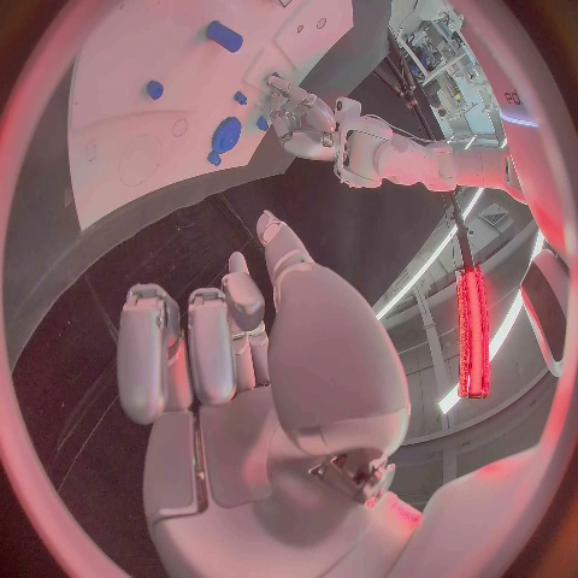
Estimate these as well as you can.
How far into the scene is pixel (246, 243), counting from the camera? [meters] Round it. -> 1.03 m.
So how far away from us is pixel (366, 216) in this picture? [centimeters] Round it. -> 100 cm.
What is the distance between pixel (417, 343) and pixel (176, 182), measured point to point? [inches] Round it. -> 128 in.
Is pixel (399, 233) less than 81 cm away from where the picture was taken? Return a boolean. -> False
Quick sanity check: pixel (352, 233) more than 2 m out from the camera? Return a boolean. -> False
